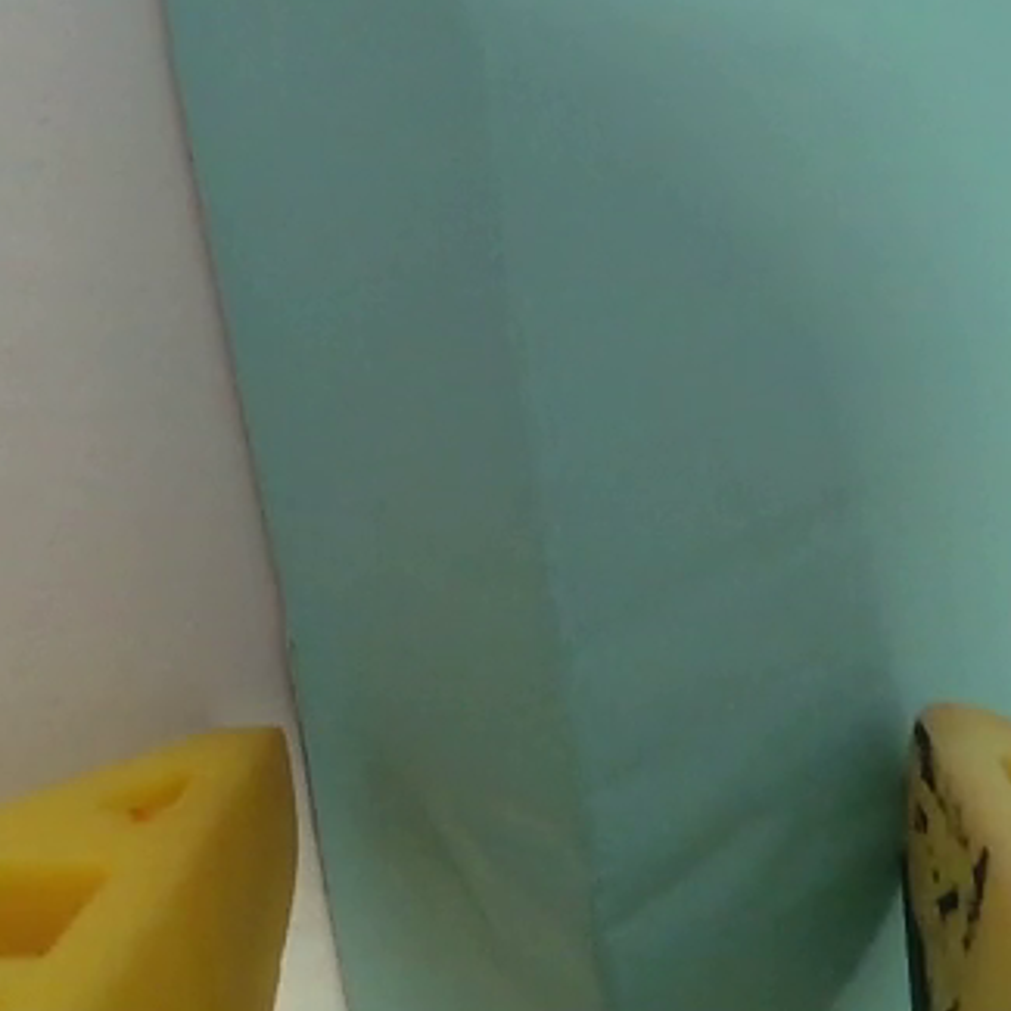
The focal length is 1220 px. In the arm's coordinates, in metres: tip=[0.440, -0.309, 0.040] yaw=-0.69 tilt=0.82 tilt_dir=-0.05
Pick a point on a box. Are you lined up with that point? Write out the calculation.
Box: at (835, 278)
Spot straight below the gripper: (599, 788)
Error right in the image ≈ 0.012 m
Error up in the image ≈ 0.039 m
Image right, in the arm's axes = (cos(yaw), sin(yaw)) = (cos(-0.69), sin(-0.69)) = (0.771, -0.637)
Image up, in the arm's axes = (-sin(yaw), cos(yaw)) = (0.637, 0.771)
Move = error right × image right + error up × image up = 0.012 × (0.771, -0.637) + 0.039 × (0.637, 0.771) = (0.034, 0.022) m
Goal = tip + move = (0.440, -0.309) + (0.034, 0.022) = (0.474, -0.287) m
Length of the move = √(0.034² + 0.022²) = 0.040 m
Lined up (within 0.02 m)? 0.040 ≥ 0.02, so no
